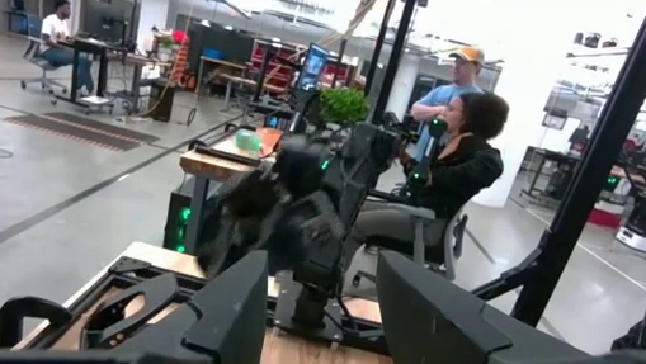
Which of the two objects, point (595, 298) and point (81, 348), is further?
point (595, 298)

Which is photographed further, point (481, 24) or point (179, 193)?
point (481, 24)

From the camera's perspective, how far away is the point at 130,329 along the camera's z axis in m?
0.524

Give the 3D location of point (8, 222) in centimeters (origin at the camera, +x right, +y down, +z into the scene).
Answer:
(-201.4, 25.7, 245.3)

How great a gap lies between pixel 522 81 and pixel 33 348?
5.760m

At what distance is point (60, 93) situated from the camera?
5.575 meters

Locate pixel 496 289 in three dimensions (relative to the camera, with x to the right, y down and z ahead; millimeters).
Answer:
(298, 186, 721)

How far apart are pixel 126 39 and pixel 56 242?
11.894ft

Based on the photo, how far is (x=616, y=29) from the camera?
5.040 m

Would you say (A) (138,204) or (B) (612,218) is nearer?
(A) (138,204)

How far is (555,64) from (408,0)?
432.7 cm

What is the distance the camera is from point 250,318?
0.240ft

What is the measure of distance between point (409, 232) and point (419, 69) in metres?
4.011

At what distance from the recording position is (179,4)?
211.32 inches

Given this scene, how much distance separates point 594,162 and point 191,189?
186.2cm

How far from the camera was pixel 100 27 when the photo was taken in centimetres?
505.5

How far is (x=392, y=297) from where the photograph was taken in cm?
9.2

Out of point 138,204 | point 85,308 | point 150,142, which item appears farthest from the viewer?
point 150,142

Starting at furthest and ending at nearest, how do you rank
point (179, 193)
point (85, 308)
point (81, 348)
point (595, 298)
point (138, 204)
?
point (595, 298) > point (138, 204) > point (179, 193) > point (85, 308) > point (81, 348)

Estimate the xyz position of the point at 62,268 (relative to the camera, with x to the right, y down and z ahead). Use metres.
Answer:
(-1.456, 0.481, 2.164)

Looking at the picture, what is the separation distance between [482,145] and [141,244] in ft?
5.740

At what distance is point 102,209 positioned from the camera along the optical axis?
296.4 cm

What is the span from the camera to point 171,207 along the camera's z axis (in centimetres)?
220.7
